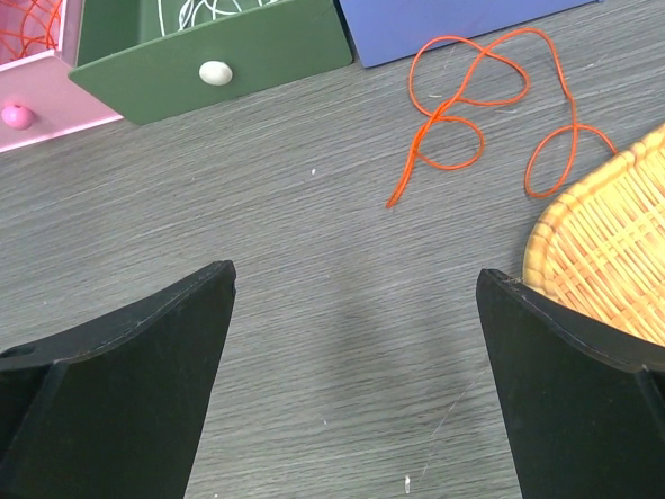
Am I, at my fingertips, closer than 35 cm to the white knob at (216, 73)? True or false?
True

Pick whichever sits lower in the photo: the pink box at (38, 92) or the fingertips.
The fingertips

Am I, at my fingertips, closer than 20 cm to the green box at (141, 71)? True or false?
False

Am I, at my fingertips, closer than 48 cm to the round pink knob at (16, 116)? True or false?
True

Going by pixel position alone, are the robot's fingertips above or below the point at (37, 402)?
Above

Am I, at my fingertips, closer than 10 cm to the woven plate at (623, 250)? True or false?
False

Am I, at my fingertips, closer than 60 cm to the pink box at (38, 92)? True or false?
True

